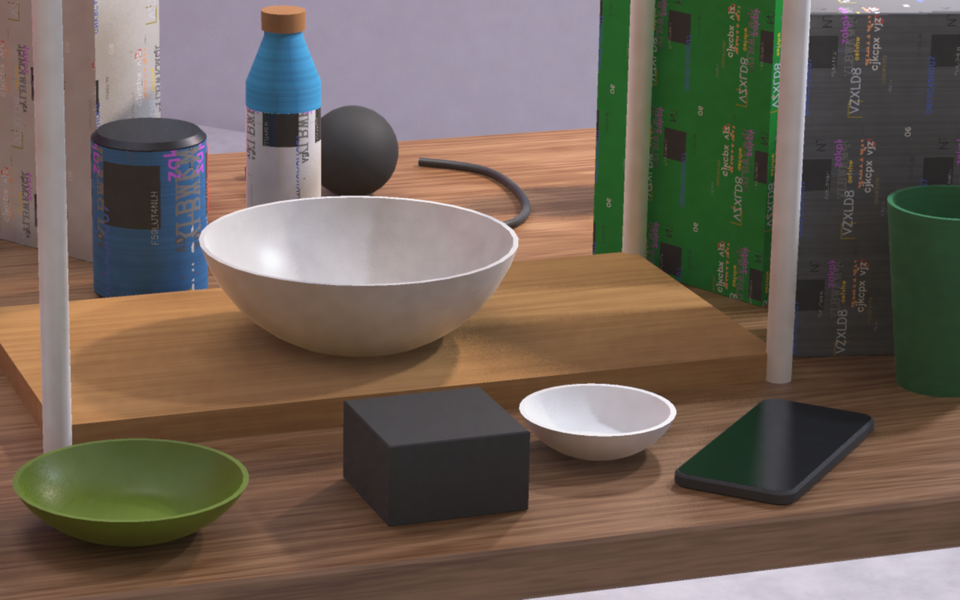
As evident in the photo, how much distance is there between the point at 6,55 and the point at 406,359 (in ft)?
1.366

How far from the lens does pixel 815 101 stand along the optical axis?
6.009ft

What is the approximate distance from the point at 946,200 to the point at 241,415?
0.452 meters

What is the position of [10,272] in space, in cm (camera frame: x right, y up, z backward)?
(-31.2, 1.8, -202.1)

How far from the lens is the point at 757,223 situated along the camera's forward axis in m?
1.966

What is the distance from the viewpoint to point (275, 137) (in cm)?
205.4

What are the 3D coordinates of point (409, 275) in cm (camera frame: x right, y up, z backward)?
(-4.4, 1.5, -190.6)

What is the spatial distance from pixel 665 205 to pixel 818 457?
37.1 centimetres

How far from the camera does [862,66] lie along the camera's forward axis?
1829 millimetres

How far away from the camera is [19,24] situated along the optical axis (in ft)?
6.674

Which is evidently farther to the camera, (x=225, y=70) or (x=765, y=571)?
(x=225, y=70)

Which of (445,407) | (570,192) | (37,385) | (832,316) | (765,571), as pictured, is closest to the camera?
(445,407)

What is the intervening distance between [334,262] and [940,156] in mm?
383

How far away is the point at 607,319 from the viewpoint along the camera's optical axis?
6.201ft

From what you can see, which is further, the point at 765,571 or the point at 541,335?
the point at 765,571

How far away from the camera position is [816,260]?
1.862m

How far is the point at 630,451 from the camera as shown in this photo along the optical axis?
5.534ft
